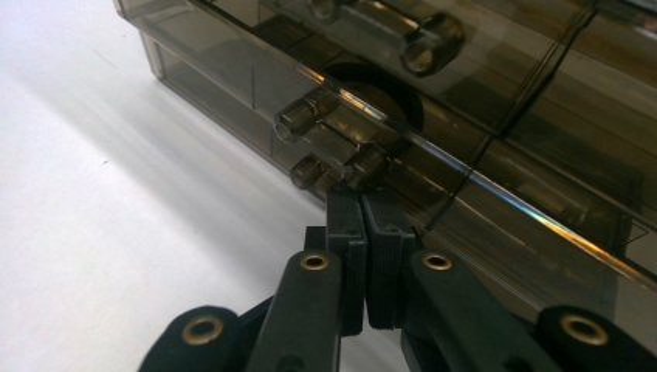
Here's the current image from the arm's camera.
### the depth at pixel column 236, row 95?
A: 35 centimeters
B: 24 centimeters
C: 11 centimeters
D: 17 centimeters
C

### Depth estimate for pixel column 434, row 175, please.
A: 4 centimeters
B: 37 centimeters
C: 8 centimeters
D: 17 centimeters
C

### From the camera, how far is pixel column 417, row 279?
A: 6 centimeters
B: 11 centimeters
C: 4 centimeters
A

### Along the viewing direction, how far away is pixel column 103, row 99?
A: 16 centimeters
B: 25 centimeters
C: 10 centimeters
A

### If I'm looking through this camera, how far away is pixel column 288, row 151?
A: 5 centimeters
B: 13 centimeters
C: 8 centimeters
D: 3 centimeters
B

